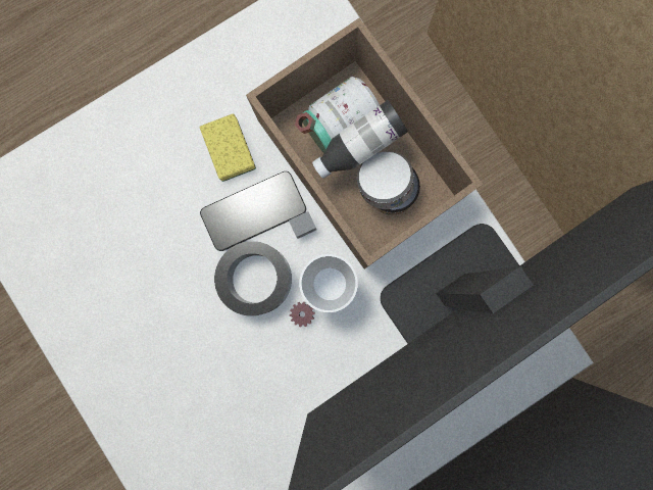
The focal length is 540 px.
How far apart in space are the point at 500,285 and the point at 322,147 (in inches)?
14.74

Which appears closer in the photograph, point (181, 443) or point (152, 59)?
point (181, 443)

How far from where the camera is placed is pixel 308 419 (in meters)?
0.717

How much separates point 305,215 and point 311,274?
3.69 inches

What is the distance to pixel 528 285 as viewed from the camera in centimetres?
58.7

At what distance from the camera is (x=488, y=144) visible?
61.09 inches

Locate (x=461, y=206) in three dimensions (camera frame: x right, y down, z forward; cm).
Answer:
(22.1, -6.3, 87.8)

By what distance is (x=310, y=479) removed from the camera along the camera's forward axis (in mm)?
456

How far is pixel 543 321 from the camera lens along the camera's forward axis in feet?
1.462

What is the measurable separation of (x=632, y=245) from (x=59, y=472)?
1.557m

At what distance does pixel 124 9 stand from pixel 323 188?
110.9cm

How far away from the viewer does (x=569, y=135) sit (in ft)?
3.951

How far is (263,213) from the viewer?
0.876 meters

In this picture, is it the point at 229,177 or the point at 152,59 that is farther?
the point at 152,59

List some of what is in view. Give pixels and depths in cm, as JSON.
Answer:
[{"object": "bottle", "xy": [361, 140], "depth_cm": 76.6}, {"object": "jar", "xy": [340, 110], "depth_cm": 80.5}, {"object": "monitor", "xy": [509, 309], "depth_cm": 56.0}, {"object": "block", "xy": [302, 225], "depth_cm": 84.9}]

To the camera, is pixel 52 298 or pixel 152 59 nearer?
pixel 52 298

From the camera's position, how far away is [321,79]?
878 mm

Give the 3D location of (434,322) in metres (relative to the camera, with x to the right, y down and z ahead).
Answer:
(0.171, 0.122, 0.853)
